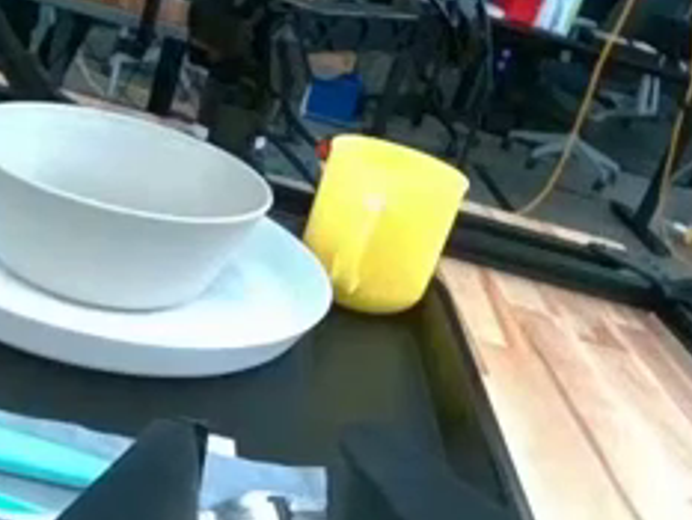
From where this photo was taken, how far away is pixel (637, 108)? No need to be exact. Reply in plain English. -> The camera depth at pixel (637, 108) is 4.20 meters.
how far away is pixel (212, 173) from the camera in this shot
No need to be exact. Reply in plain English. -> The estimated depth of pixel (212, 173) from the camera is 0.56 meters.
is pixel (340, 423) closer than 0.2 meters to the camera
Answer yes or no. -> no
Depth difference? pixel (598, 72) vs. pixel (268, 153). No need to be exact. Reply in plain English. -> Relative to the camera, pixel (598, 72) is deeper than pixel (268, 153) by 3.30 meters.
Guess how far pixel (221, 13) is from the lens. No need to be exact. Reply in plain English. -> From the viewpoint of this photo, pixel (221, 13) is 0.67 meters away.
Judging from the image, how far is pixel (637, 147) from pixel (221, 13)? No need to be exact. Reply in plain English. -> The distance separating pixel (637, 147) and pixel (221, 13) is roughly 3.91 meters.
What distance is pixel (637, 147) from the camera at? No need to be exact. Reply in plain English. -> The distance between the lens and pixel (637, 147) is 4.35 meters.
